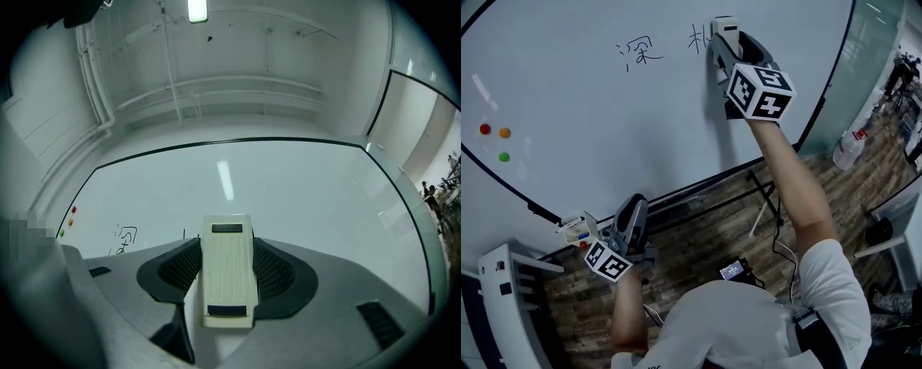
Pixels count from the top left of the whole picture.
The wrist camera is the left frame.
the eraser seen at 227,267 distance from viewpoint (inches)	3
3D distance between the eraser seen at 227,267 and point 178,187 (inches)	6
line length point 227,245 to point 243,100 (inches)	77
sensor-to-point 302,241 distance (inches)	4
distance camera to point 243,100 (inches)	57
